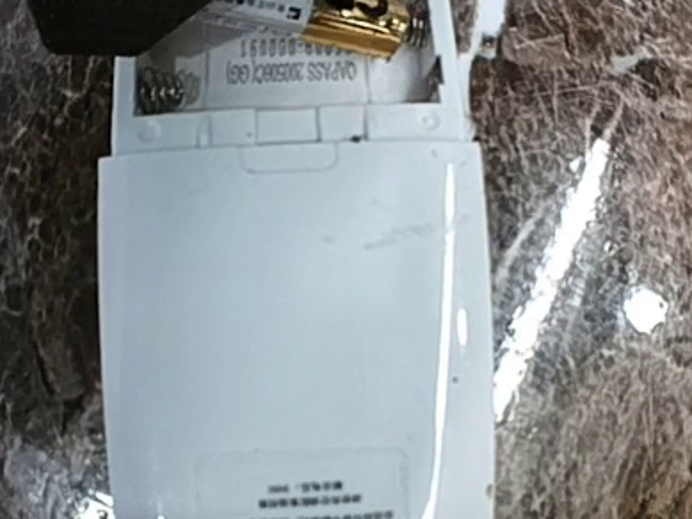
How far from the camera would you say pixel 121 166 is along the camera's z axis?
0.080 m

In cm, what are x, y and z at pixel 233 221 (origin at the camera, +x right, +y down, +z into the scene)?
(-1.5, -0.5, 8.0)

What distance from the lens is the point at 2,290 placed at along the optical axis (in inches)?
3.68

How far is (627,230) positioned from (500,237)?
2.5cm

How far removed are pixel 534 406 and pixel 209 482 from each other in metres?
0.055

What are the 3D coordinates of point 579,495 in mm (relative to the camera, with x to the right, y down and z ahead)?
(42, 41, 97)

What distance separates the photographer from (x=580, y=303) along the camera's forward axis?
0.327ft

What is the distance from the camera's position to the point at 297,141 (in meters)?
0.083

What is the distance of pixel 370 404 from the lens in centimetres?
7.9

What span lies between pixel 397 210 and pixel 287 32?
33 millimetres

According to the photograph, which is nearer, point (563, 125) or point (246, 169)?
point (246, 169)

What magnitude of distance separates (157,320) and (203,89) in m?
0.036

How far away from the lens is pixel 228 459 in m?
0.077

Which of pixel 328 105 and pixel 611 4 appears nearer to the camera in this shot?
pixel 328 105

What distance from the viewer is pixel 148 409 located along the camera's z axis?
77 mm

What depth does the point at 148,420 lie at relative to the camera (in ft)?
0.252

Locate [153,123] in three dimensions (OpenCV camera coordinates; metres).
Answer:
(-0.027, -0.020, 0.083)

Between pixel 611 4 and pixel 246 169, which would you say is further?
pixel 611 4

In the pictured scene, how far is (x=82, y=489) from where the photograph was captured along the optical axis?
9.1 cm

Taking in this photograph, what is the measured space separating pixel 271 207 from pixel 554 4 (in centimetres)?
6.9
